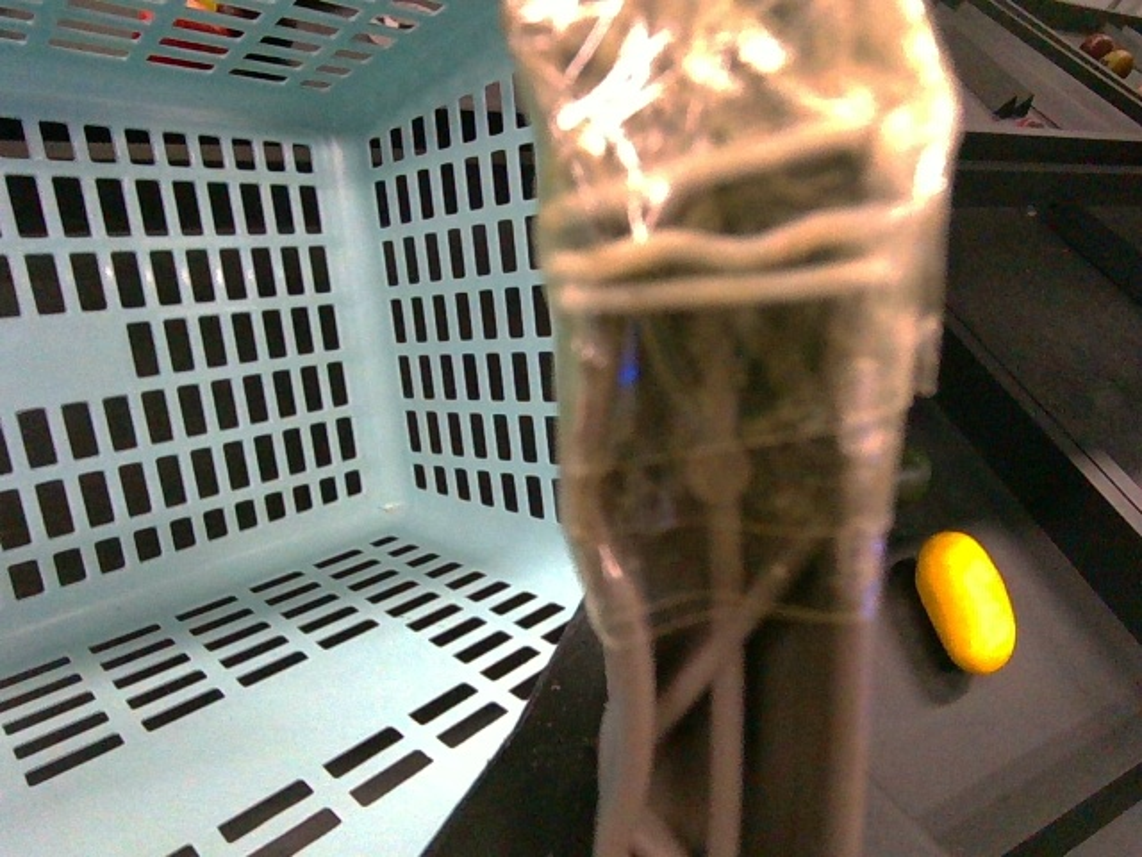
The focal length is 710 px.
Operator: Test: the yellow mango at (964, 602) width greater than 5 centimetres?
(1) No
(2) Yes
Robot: 2
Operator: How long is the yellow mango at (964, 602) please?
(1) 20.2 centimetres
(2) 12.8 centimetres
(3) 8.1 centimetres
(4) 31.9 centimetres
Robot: 2
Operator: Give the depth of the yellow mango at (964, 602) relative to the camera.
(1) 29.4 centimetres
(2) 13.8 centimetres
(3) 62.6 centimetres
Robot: 3
